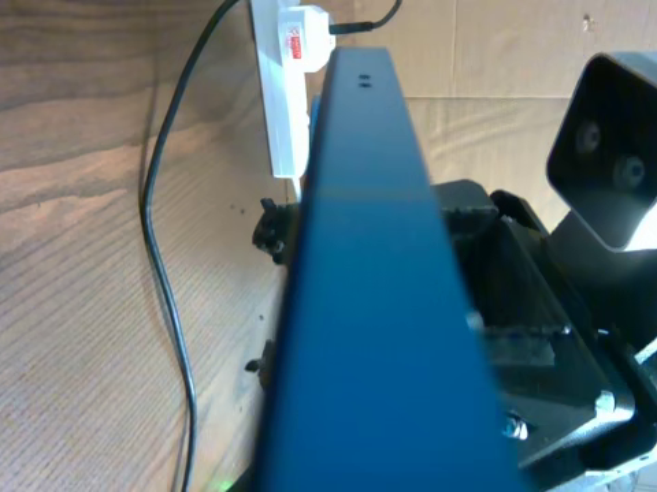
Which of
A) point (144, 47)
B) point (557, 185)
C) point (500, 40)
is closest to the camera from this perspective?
point (557, 185)

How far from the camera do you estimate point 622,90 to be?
4.41 inches

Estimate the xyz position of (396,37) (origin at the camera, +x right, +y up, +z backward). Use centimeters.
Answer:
(11.3, 34.6, -73.0)

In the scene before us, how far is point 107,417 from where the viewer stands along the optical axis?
23.3 centimetres

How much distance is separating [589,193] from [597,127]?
0.060ft

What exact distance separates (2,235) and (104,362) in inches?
3.37

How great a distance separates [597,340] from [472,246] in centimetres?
5.0

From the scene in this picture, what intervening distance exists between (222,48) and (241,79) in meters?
0.037

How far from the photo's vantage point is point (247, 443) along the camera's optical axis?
413mm

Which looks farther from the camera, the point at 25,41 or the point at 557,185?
the point at 25,41

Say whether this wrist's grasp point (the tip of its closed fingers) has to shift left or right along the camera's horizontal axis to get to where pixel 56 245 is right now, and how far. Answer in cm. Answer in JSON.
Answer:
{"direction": "left", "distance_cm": 12.1}

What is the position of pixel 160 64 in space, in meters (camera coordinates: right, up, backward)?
(-0.096, 0.104, -0.258)

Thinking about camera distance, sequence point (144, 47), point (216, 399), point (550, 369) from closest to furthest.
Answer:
1. point (550, 369)
2. point (144, 47)
3. point (216, 399)

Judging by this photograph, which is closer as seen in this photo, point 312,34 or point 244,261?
point 312,34

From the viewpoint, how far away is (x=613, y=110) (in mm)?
115

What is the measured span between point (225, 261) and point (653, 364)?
11.03 inches

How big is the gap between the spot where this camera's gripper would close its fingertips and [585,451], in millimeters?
74

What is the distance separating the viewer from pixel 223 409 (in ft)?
1.188

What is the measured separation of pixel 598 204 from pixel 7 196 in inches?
8.07

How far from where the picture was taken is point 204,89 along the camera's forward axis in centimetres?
30.6

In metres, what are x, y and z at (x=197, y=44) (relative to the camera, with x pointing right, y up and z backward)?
(-0.085, 0.131, -0.292)

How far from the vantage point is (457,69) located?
2.370ft

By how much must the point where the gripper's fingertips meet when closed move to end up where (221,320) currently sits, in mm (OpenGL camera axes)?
(-86, -24, -255)

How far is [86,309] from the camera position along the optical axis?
21.5 centimetres

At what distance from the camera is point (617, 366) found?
0.122m

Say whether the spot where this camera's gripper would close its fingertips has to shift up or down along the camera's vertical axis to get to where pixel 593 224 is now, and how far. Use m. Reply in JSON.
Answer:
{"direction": "up", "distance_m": 0.040}

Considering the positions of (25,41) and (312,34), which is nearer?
(25,41)
